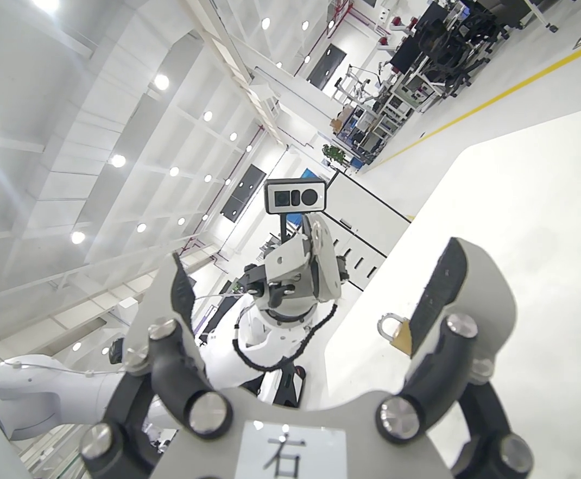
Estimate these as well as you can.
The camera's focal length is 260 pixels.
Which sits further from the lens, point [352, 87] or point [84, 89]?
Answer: point [352, 87]
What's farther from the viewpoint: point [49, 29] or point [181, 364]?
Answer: Point [49, 29] lies farther out.
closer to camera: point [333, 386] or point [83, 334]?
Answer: Point [333, 386] is nearer.
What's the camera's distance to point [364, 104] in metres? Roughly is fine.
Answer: Maybe 5.2 m.
